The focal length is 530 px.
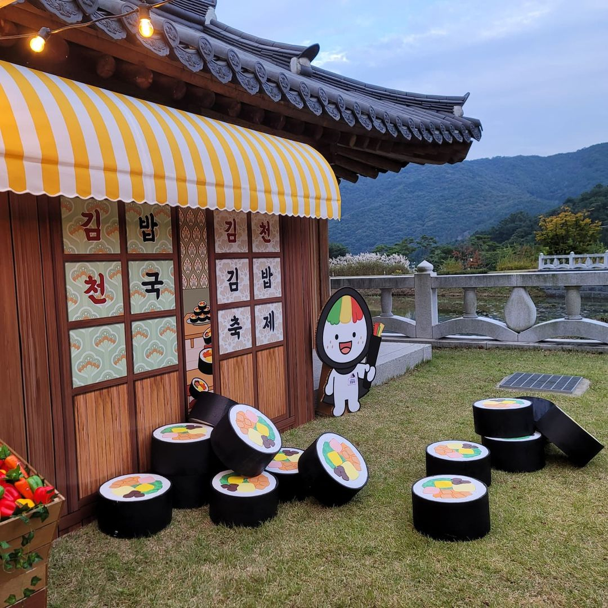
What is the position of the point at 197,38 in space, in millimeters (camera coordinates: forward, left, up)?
(3322, 671, 1683)

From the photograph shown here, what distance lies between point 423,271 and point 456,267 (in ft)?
59.0

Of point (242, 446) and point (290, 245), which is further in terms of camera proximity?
point (290, 245)

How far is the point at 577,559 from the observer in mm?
2840

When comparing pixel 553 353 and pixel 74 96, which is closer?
pixel 74 96

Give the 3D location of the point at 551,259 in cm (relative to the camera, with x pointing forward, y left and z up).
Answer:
(2903, -1371, 244)

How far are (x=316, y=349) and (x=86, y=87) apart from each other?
10.3 feet

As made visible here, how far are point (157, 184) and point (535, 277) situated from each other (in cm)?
723

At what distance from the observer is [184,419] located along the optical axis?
4191 mm

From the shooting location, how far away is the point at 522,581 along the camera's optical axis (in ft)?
8.74

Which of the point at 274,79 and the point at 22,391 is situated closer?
the point at 22,391

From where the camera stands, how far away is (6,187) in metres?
2.55

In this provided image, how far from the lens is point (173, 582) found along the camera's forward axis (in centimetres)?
276

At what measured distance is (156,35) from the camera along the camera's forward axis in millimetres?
3104

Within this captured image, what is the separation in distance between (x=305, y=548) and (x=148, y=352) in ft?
5.85

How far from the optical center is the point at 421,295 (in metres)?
9.37

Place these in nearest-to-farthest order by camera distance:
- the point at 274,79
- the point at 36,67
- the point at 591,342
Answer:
1. the point at 36,67
2. the point at 274,79
3. the point at 591,342

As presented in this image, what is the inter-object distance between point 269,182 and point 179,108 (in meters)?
0.94

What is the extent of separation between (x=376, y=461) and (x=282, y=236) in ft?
7.56

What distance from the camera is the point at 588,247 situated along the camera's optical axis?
31219mm

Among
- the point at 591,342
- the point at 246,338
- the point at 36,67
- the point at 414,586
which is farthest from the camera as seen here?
the point at 591,342

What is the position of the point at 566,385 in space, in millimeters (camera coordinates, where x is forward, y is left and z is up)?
(6383, -3192, -996)

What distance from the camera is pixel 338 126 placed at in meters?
5.01
